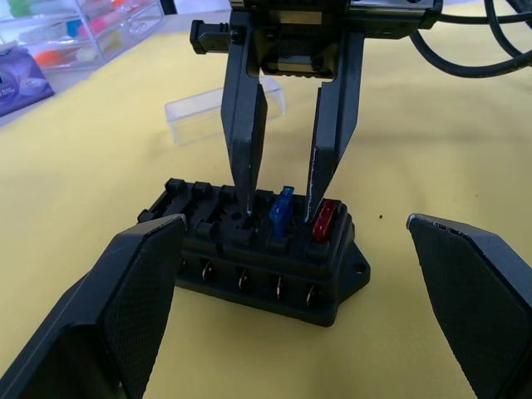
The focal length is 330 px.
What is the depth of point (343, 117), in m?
0.126
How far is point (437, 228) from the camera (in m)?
0.086
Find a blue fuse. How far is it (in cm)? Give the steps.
Position in the image: (283, 207)
Edge pixels: (273, 231), (290, 186)
Span in the image = √((290 - 273)² + (231 - 186)²) = 48 px
Physical span ≈ 2.1 cm
Distance = focal length × physical span / span in the image = 330 × 2.1 / 48 = 14.4 cm
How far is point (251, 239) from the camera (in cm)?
12.9
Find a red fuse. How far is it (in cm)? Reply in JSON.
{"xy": [323, 219], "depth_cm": 12.8}
